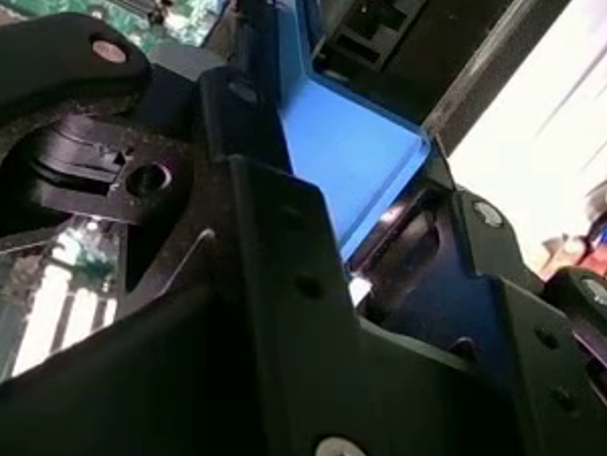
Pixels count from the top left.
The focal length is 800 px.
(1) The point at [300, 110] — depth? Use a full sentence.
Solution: The camera sees the point at [300, 110] at a depth of 13.1 centimetres.
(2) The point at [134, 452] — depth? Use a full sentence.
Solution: The camera sees the point at [134, 452] at a depth of 6.7 centimetres.
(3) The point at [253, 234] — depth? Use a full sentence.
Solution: The camera sees the point at [253, 234] at a depth of 8.6 centimetres.
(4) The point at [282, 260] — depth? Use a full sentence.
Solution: The camera sees the point at [282, 260] at a depth of 8.5 centimetres.
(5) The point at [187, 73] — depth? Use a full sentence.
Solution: The camera sees the point at [187, 73] at a depth of 12.1 centimetres.
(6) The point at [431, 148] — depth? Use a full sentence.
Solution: The camera sees the point at [431, 148] at a depth of 13.8 centimetres.
